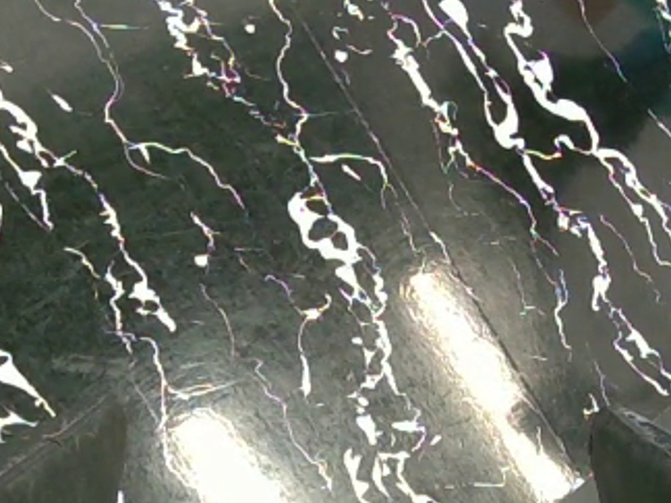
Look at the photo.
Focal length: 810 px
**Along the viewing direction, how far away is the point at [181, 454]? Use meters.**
Somewhere near 0.350 meters.

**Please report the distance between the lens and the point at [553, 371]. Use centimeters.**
It's 42.1 centimeters away.

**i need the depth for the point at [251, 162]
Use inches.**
Maybe 15.8 inches.

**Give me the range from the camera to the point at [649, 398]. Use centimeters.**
43.5 centimeters or so.

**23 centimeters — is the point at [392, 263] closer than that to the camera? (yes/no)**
No.

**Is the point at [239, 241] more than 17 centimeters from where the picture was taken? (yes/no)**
Yes.

